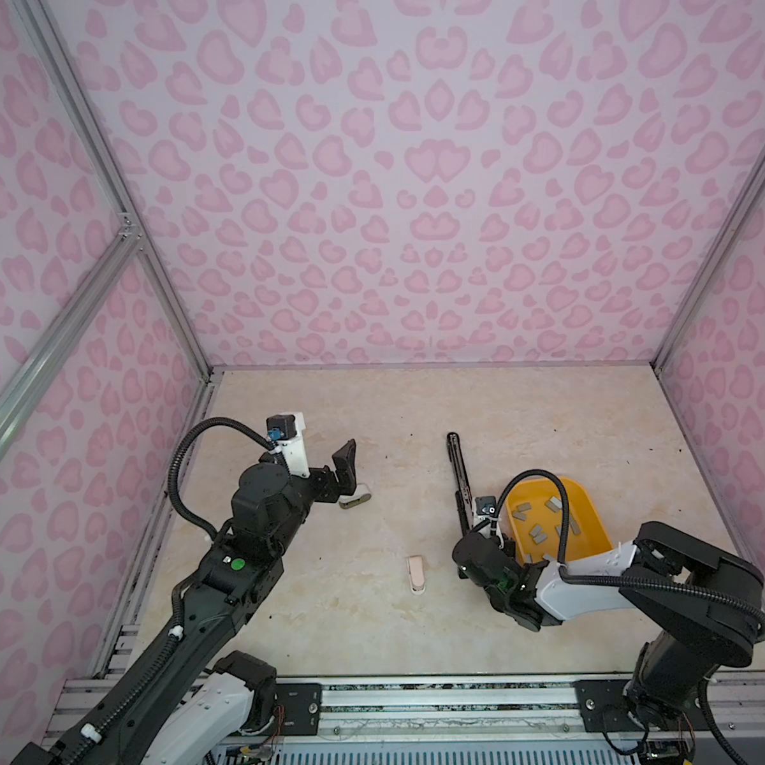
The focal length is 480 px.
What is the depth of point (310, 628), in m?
0.832
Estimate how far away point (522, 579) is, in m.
0.705
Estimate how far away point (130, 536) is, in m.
0.962
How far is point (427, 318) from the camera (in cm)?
116.6
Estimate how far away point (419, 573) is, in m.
0.854
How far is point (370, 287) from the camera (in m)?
1.091
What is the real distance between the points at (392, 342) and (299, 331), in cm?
23.4
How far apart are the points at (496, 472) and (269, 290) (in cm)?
65.7
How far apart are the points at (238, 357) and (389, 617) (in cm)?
76.6
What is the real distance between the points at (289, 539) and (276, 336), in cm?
70.6
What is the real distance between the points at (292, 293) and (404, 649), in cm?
78.0
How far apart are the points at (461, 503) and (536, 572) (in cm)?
28.1
